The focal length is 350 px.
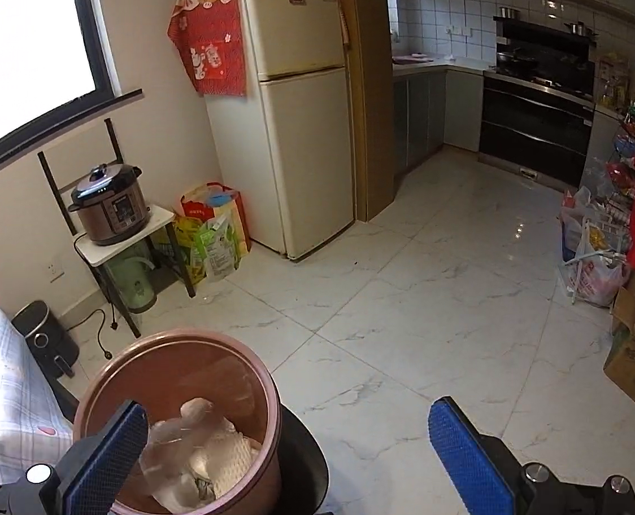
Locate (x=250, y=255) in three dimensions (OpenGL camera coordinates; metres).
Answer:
(-0.342, 0.014, -1.765)

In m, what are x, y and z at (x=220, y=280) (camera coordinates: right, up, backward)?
(-0.466, -0.104, -1.622)

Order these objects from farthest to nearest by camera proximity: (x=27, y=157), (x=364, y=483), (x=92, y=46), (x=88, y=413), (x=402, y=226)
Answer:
(x=402, y=226)
(x=92, y=46)
(x=27, y=157)
(x=364, y=483)
(x=88, y=413)

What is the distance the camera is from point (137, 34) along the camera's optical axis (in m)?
1.196

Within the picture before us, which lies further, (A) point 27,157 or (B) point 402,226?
(B) point 402,226

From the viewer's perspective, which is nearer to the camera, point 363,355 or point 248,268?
point 363,355

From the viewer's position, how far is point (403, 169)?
2388mm

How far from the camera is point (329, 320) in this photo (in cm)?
137.2

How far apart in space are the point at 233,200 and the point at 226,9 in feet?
2.967

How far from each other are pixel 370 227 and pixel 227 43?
3.906 feet

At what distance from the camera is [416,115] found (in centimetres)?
228.0

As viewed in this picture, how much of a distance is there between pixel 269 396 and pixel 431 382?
0.928 meters

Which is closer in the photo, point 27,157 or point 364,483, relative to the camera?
point 364,483

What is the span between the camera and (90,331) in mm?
1382

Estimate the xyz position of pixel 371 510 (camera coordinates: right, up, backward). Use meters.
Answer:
(0.169, -0.693, -0.774)

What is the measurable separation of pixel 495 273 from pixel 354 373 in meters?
0.906

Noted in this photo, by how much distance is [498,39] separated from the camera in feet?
7.379

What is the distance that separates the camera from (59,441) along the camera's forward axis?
11.19 inches

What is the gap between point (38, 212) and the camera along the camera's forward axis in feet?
3.751

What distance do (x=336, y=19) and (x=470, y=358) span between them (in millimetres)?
1488

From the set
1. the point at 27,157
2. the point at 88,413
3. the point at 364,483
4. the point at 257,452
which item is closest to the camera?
the point at 88,413

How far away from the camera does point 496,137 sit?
2438mm

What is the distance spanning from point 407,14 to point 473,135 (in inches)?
56.09
